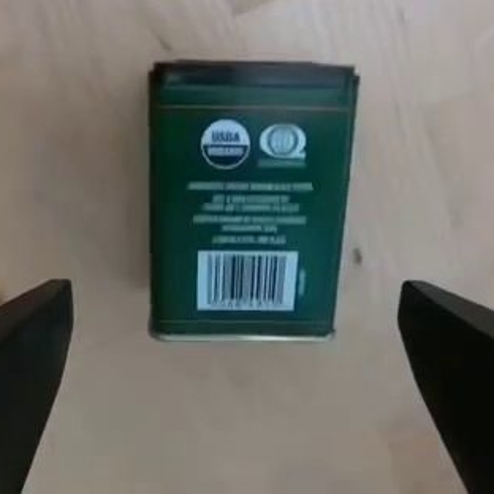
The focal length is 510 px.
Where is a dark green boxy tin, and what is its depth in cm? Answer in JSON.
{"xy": [250, 119], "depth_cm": 13.6}
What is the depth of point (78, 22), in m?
0.16
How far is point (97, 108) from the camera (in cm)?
16.6
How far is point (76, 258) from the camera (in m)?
0.18
